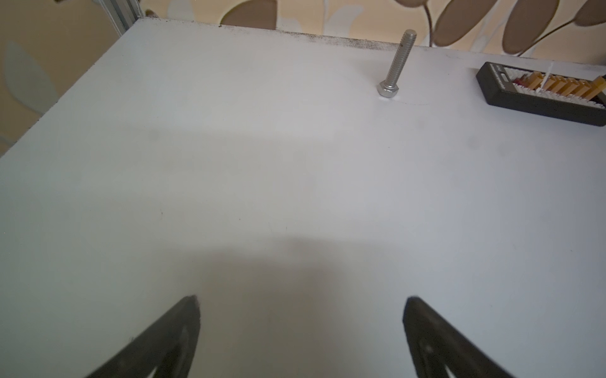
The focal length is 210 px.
checking depth order, pixel (212, 257) or pixel (59, 167) nearer the camera? -> pixel (212, 257)
farther from camera: pixel (183, 30) than pixel (449, 291)? Reply YES or NO. -> YES
Of pixel (372, 350) and pixel (125, 195), which is a longer way from the camera? -> pixel (125, 195)
Tell me the distance between pixel (372, 350) and pixel (449, 291). (in inches) -> 2.7
Would you say pixel (301, 172) sits under 3.1 in away from the camera? Reply YES or NO. -> NO
